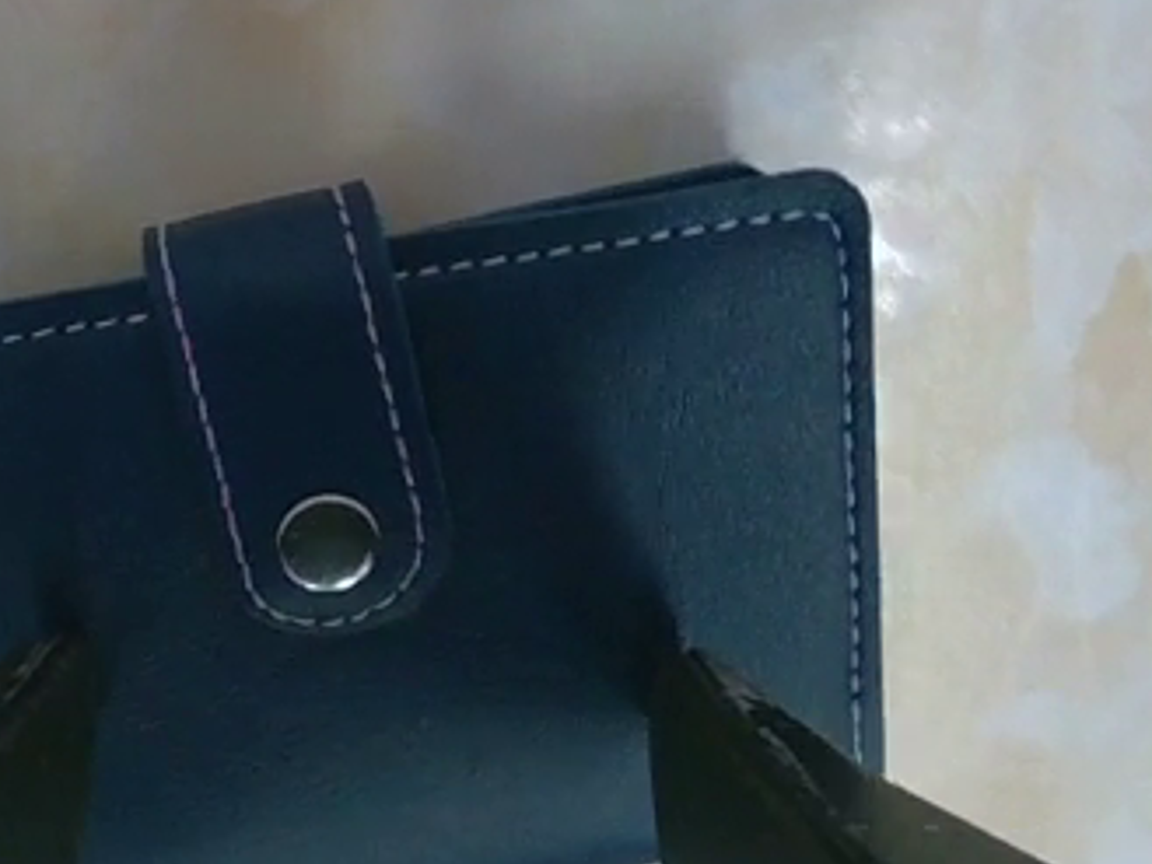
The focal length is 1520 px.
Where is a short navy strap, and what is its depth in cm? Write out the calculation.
Location: (278, 320)
Endpoints: (251, 208), (355, 626)
Size in the image = √((355 − 251)² + (626 − 208)²) = 431 px
Physical size ≈ 3.9 cm
Depth = focal length × physical size ÷ size in the image = 1520 × 3.9 ÷ 431 = 13.8 cm
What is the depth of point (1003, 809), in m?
0.183
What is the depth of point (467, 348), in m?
0.135
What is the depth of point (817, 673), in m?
0.150
